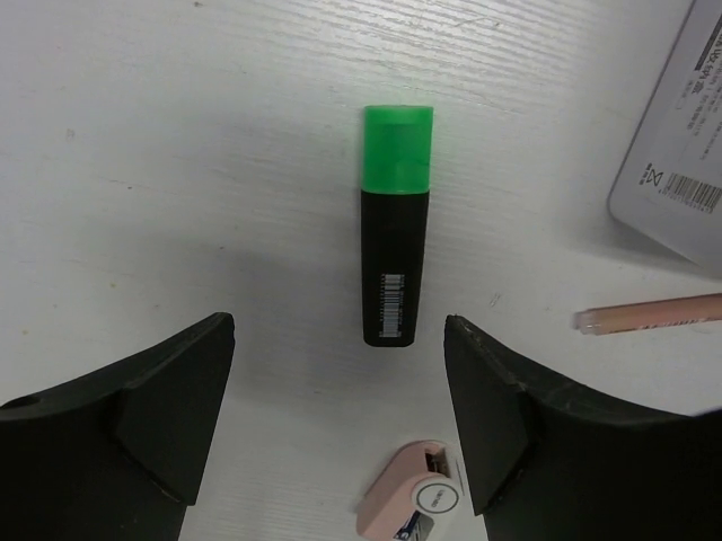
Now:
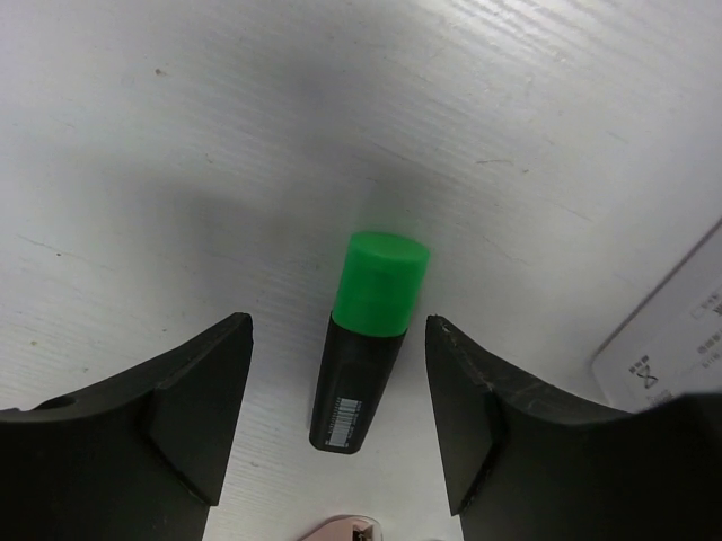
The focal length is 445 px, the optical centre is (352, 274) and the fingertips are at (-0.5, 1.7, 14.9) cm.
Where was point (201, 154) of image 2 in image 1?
[236, 67]
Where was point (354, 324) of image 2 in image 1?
[382, 187]
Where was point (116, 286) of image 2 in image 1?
[179, 210]
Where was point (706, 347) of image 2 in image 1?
[693, 121]
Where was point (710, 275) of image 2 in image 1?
[682, 72]
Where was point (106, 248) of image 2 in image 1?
[168, 173]
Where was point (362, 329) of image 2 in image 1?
[390, 189]
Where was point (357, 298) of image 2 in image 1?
[380, 162]
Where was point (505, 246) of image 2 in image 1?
[499, 99]
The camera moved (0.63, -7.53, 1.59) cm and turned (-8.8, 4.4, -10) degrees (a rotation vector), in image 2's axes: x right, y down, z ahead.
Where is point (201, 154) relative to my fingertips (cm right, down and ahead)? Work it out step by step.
In image 1: (236, 67)
Lens distortion: small
Without the rotation = (236, 67) rotated by (8.8, -4.4, 10) degrees = (235, -52)
Disparity in y = -52 − 154 = -206 px
Pixels from centre = -52 − 274 = -326 px
Depth = (focal length × move down − pixels from centre × move ahead) ÷ disparity = (445 × (-7.53) − (-326) × 1.59) ÷ (-206) = (-3350.85 − (-518.34)) ÷ (-206) = -2832.51 ÷ (-206) = 13.8 cm
Right of the camera = (x − centre x) × depth ÷ focal length = (201 − 352) × 13.8 ÷ 445 = -4.7 cm
Down from the camera = (y − centre y) × depth ÷ focal length = (154 − 274) × 13.8 ÷ 445 = -3.7 cm
Offset = (right, down, depth) − fingertips = (-4.7, -3.7, 13.8) − (-0.5, 1.7, 14.9) = (-4.2, -5.4, -1.1) cm
Between the fingers? no
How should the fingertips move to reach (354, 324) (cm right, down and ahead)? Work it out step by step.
In image 1: (382, 187)
Lens distortion: small
Without the rotation = (382, 187) rotated by (8.8, -4.4, 10) degrees = (370, 118)
Disparity in y = 118 − 324 = -206 px
Pixels from centre = 118 − 274 = -156 px
Depth = (focal length × move down − pixels from centre × move ahead) ÷ disparity = (445 × (-7.53) − (-156) × 1.59) ÷ (-206) = (-3350.85 − (-248.04)) ÷ (-206) = -3102.81 ÷ (-206) = 15.1 cm
Right of the camera = (x − centre x) × depth ÷ focal length = (354 − 352) × 15.1 ÷ 445 = 0.1 cm
Down from the camera = (y − centre y) × depth ÷ focal length = (324 − 274) × 15.1 ÷ 445 = 1.7 cm
Offset = (right, down, depth) − fingertips = (0.1, 1.7, 15.1) − (-0.5, 1.7, 14.9) = (0.6, 0.0, 0.2) cm
Between the fingers? yes
